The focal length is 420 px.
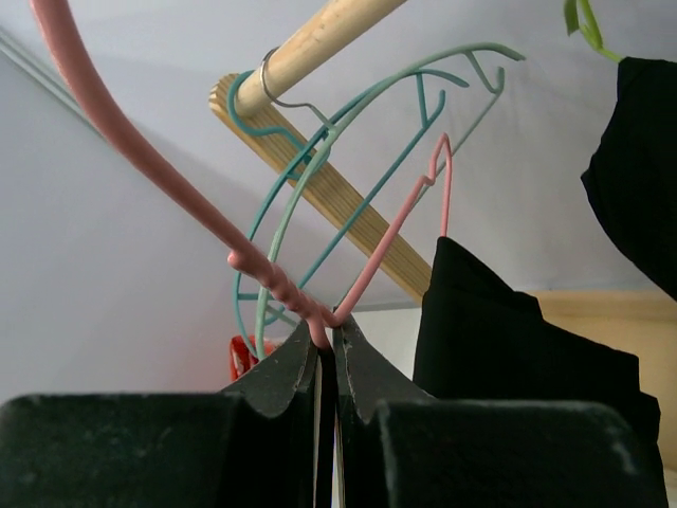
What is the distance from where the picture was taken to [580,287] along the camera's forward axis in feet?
2.25

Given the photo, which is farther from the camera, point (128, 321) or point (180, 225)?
point (180, 225)

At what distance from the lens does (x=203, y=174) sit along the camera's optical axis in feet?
2.89

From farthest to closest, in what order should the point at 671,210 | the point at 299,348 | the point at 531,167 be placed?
the point at 531,167
the point at 671,210
the point at 299,348

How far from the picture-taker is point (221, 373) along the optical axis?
3.208ft

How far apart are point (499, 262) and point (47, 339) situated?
83.6 cm

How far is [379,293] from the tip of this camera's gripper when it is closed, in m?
0.83

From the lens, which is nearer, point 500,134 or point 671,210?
point 671,210

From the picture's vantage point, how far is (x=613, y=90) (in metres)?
0.43

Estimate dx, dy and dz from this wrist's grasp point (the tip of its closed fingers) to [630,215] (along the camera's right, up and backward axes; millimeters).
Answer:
(227, 52, -163)

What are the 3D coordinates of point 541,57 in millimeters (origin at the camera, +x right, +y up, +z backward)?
(217, 214, -439)

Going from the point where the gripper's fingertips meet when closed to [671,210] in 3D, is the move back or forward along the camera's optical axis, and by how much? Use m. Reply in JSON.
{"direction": "forward", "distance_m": 0.122}

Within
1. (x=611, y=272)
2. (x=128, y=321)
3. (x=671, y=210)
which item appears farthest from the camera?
(x=128, y=321)

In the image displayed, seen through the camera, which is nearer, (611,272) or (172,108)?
(611,272)

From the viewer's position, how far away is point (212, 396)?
35 mm

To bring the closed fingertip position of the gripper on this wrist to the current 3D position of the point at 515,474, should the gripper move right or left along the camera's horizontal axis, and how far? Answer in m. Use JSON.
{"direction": "right", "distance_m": 0.017}

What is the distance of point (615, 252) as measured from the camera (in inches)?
23.74

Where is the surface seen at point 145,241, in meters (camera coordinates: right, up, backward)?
(-0.421, 0.034, -0.901)

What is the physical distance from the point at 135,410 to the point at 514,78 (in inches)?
20.93

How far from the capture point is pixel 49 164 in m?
0.80

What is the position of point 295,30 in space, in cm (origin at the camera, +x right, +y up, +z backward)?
(-5.5, 29.4, -53.2)

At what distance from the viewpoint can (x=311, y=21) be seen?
0.28m

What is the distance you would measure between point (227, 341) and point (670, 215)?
0.90 m

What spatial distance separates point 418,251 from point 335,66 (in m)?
0.38

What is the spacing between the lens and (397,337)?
34.89 inches

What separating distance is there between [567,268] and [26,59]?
105.2 centimetres

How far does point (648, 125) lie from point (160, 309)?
2.923 feet
